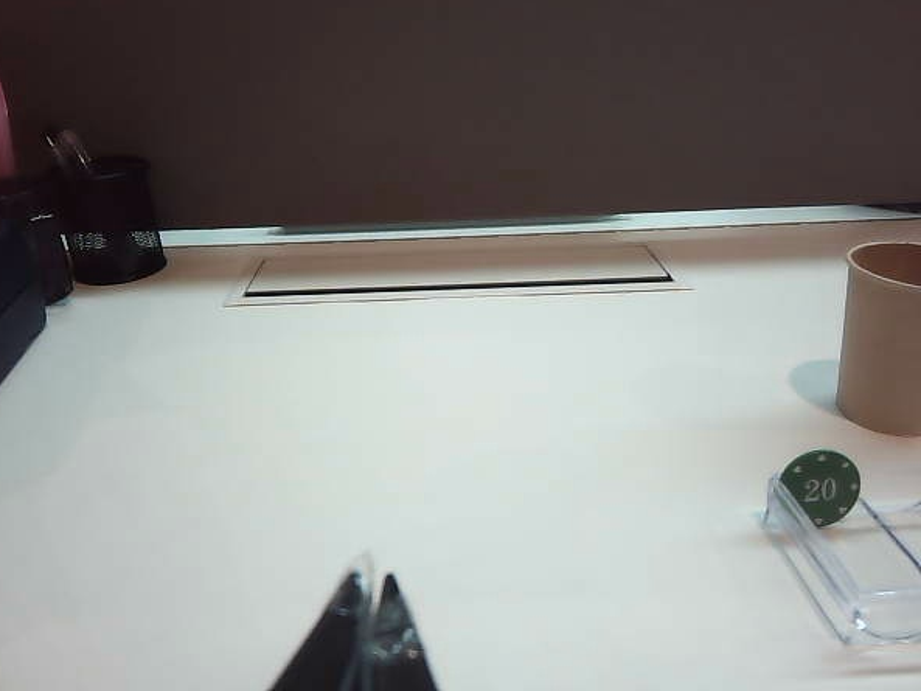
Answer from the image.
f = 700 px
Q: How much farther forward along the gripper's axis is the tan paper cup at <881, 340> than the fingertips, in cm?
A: 26 centimeters.
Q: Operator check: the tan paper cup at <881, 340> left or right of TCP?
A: Right.
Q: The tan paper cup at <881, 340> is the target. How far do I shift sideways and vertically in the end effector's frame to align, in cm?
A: Right by 24 centimeters; down by 11 centimeters.
